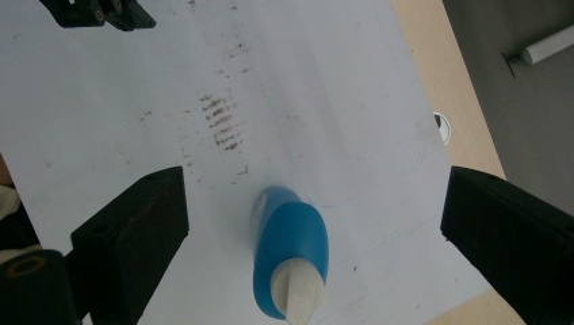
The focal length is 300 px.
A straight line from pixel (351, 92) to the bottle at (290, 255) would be 25.7 cm long.
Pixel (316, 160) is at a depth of 37.5 cm.
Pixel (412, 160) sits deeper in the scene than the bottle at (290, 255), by 20.1 cm.
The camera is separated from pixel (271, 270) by 19.2 cm.
